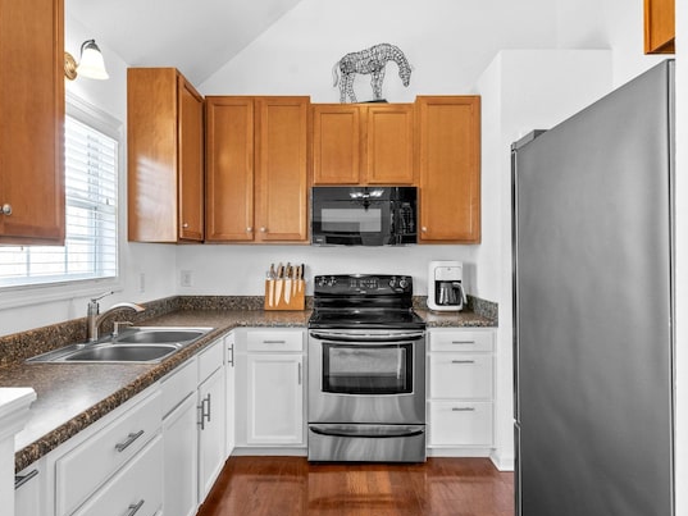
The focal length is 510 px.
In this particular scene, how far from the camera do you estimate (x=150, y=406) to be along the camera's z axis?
5.61 feet

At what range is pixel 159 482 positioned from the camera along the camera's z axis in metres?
1.81

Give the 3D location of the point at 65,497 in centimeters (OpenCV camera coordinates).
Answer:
(-65, 56, 119)

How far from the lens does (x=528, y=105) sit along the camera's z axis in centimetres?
295

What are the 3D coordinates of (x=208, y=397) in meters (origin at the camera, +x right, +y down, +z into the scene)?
(-0.65, 0.67, 2.46)

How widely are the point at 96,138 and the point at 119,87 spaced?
379 millimetres

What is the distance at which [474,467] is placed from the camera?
2.98m

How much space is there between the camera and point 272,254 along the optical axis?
371cm

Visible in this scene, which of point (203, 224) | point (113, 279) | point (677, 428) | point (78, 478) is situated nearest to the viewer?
point (677, 428)

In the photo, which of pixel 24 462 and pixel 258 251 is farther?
pixel 258 251

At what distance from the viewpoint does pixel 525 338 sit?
4.39 ft

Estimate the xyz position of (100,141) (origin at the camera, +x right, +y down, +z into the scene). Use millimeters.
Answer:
(-1232, -591, 2566)

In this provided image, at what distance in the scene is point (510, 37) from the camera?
144 inches

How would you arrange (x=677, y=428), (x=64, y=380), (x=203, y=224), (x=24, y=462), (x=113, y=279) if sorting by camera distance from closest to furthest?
(x=677, y=428) < (x=24, y=462) < (x=64, y=380) < (x=113, y=279) < (x=203, y=224)

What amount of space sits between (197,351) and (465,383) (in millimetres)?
1615

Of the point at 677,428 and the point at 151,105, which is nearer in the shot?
the point at 677,428

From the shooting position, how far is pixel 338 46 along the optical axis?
3.69 metres

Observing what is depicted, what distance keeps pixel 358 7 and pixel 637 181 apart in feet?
11.0

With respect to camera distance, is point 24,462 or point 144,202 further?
point 144,202

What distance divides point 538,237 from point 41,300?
1.85m

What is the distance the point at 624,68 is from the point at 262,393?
2746 millimetres

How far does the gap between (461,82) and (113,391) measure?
316cm

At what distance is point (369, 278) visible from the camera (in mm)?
3611
